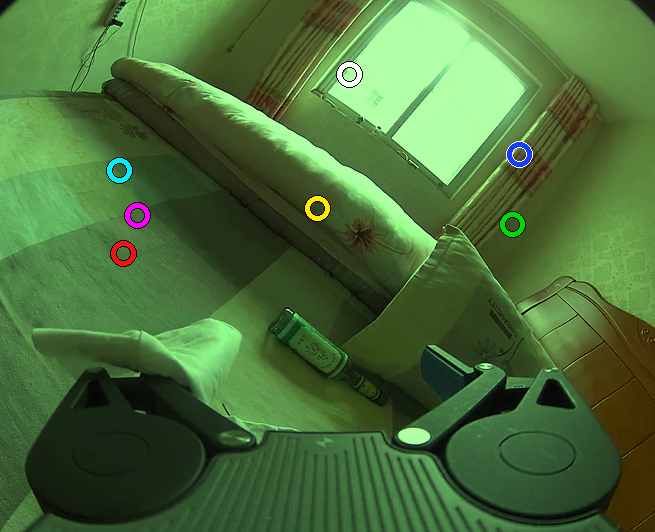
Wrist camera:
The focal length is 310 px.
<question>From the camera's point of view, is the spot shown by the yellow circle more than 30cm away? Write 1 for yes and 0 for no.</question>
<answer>1</answer>
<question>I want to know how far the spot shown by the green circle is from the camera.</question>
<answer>210.1cm</answer>
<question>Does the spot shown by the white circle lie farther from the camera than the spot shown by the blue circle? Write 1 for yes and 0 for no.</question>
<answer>1</answer>
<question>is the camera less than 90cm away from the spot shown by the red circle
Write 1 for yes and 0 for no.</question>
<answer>1</answer>
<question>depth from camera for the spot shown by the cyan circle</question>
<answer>49.6cm</answer>
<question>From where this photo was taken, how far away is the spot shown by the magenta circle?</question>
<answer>45.1cm</answer>
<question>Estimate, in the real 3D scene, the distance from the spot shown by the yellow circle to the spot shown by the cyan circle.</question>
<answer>44.6cm</answer>
